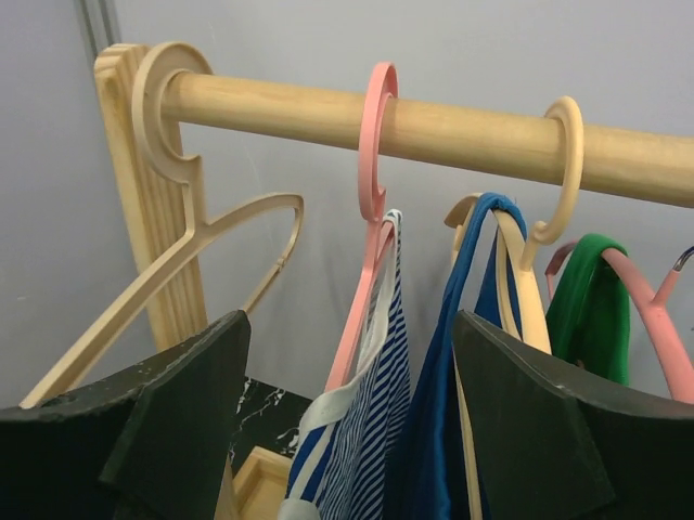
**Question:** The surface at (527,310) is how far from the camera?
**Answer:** 21.1cm.

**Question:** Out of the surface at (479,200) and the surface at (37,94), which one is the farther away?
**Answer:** The surface at (37,94).

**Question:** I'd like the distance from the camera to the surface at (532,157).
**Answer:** 18.2cm.

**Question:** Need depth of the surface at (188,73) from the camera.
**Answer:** 23.6cm.

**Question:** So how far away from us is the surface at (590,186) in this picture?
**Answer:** 18.2cm.

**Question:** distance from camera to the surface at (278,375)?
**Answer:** 76.4cm.

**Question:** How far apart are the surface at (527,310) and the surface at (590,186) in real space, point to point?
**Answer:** 6.5cm.

